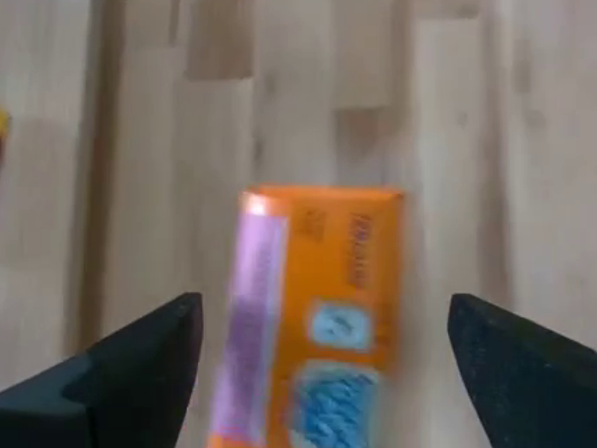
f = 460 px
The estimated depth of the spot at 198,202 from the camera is 9.7 inches.
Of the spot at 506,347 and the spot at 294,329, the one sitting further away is the spot at 294,329.
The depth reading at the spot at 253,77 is 10.1 inches.
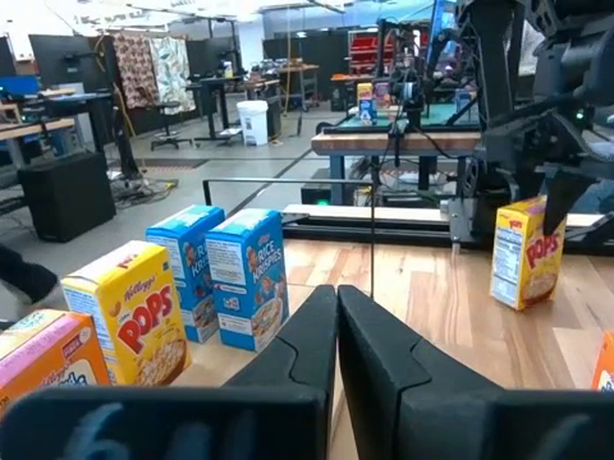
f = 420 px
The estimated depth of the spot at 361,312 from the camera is 3.4 inches.
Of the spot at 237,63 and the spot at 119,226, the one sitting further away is the spot at 237,63.
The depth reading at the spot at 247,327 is 15.4 inches.
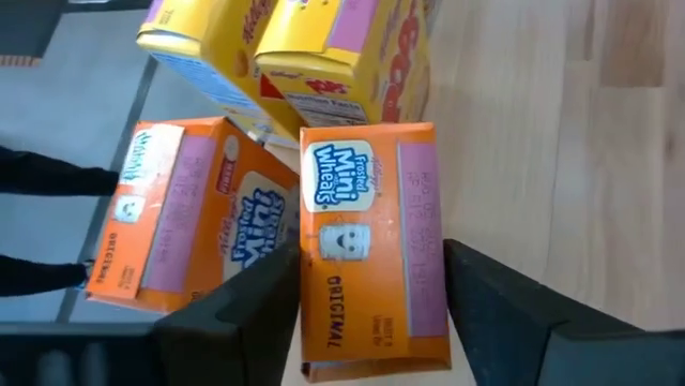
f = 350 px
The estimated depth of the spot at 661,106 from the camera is 9.3 inches.
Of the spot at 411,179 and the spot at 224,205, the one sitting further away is the spot at 224,205.
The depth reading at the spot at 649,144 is 9.1 inches.
